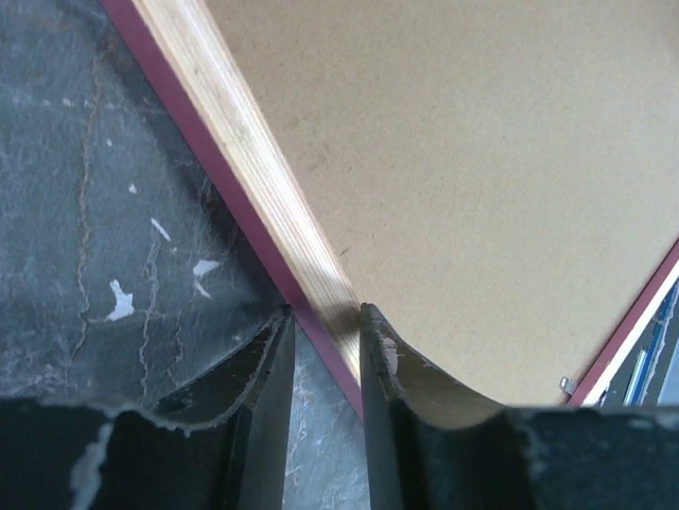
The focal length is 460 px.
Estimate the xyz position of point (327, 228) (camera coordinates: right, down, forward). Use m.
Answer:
(-0.004, -0.009, 0.155)

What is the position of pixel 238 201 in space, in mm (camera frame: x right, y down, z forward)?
(-28, -15, 126)

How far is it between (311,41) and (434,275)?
4.01 inches

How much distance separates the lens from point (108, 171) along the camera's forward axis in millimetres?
115

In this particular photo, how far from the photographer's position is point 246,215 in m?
0.127

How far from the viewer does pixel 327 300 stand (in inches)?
5.54

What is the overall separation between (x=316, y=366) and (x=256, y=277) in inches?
1.74

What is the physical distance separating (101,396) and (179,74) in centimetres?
8.8

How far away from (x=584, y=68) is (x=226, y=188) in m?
0.200

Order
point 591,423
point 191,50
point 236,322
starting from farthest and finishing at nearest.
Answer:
point 236,322 > point 191,50 > point 591,423

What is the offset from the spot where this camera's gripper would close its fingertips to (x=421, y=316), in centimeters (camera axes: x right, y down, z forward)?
(3.9, 0.6, 4.2)

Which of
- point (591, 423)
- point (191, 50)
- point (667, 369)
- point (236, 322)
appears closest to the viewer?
point (591, 423)

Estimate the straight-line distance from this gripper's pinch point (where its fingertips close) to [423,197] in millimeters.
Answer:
64

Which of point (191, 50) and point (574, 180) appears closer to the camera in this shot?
point (191, 50)

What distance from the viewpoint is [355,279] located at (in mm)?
167

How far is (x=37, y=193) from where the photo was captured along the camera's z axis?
107mm

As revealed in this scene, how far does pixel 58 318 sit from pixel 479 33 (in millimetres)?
176

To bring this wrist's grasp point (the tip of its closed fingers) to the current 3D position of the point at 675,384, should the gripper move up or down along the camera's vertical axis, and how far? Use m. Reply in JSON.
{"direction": "down", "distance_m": 0.105}

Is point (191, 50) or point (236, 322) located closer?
point (191, 50)

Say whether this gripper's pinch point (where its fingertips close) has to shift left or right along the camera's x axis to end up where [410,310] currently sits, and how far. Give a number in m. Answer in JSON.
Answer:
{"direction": "right", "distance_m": 0.033}

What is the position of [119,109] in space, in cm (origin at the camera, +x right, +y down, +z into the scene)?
(-5.5, -3.6, 11.4)

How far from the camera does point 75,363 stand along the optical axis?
4.67 inches

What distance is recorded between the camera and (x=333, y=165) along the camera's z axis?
0.152 m

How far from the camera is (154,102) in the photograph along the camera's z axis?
4.67 inches

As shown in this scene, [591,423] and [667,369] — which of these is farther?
[667,369]

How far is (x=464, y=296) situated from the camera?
206 mm

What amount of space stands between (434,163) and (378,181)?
2.9 centimetres
